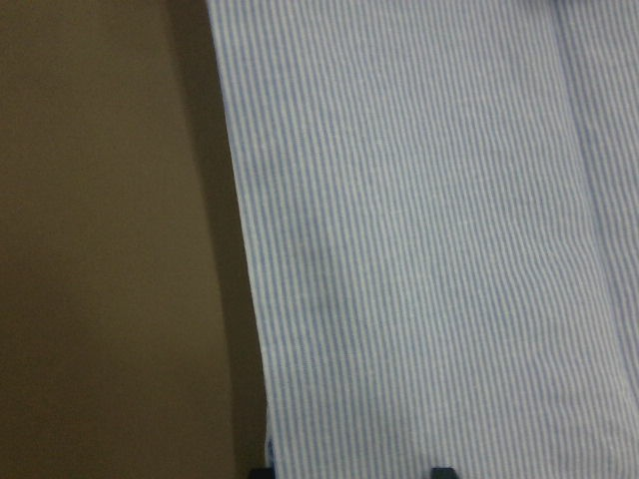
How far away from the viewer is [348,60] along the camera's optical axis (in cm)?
15.6

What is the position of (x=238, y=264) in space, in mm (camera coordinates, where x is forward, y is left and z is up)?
(153, 27, -7)

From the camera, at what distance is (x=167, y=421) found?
0.479ft

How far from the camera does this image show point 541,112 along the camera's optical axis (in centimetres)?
17.2

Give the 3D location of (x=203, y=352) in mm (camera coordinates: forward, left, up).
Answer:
(149, 38, -35)

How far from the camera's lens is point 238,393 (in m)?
0.15

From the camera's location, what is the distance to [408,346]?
0.15 meters

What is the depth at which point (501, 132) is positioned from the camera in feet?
0.55

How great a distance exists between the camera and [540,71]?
0.17 m

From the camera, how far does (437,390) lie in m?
0.15

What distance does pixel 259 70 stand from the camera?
0.485 feet

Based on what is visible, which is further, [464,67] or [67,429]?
[464,67]

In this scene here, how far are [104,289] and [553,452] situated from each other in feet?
0.52

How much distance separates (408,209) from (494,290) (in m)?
0.04

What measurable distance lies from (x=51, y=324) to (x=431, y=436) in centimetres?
12.5

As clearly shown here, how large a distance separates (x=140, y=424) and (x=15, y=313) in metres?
0.05

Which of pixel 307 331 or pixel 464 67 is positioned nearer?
pixel 307 331

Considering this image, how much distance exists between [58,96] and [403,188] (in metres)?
0.12

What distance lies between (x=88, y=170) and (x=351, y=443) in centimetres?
12.0

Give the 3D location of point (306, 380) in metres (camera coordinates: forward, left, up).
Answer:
(0.145, 0.004, -0.043)
